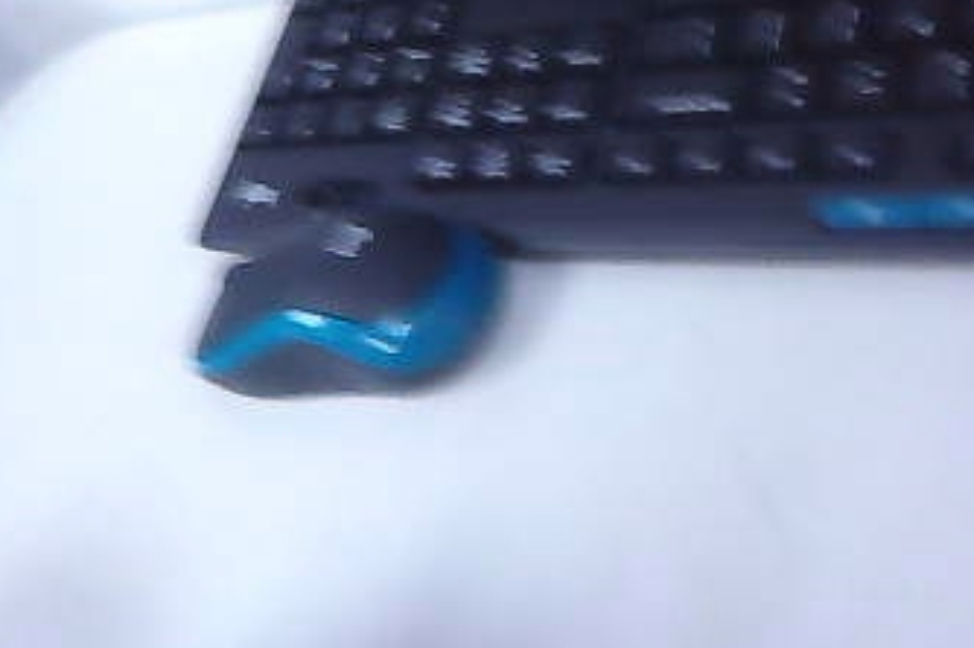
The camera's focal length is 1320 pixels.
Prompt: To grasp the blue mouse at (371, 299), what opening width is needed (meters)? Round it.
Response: 0.05

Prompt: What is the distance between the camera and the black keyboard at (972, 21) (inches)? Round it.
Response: 13

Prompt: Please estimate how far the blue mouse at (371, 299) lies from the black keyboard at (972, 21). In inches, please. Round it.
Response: 6

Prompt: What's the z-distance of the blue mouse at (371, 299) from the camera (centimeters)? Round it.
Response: 35

